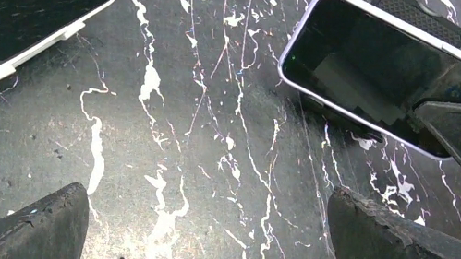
(1) how far to the phone at (366, 64) from the fingertips
Roughly is fine.
Solution: about 186 mm
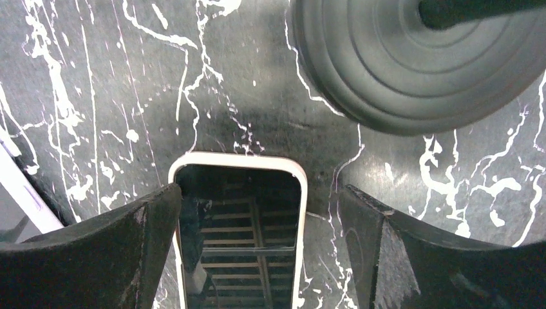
(2) how far to the phone at (237, 239) from the fingertips
Roughly is fine.
Solution: about 37 mm
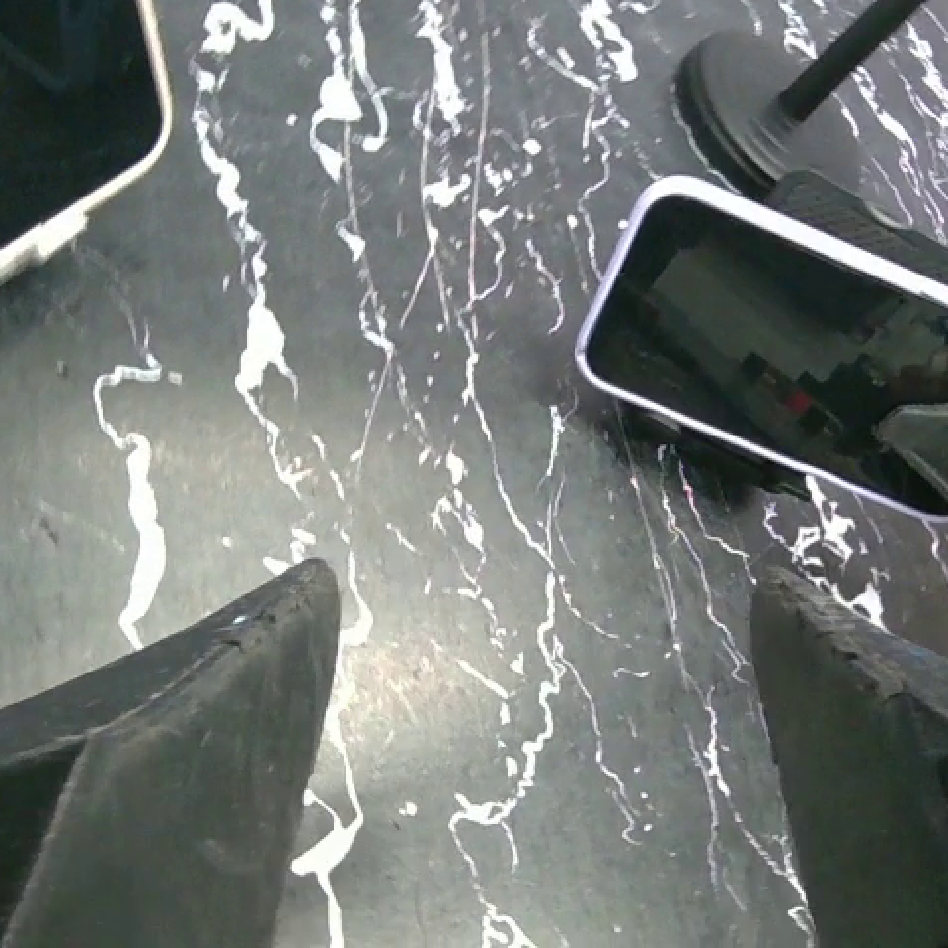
(3) how far to the phone at (765, 334) from the fingertips
Roughly is fine.
Solution: about 153 mm
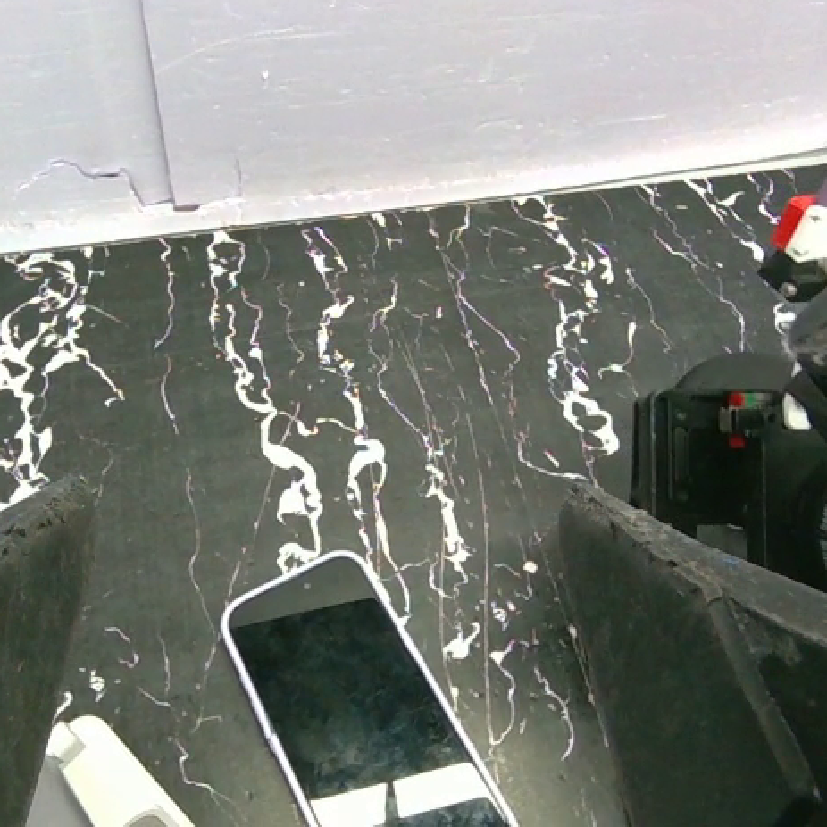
(4) how far to the phone from the fingertips
Roughly is fine.
Solution: about 220 mm
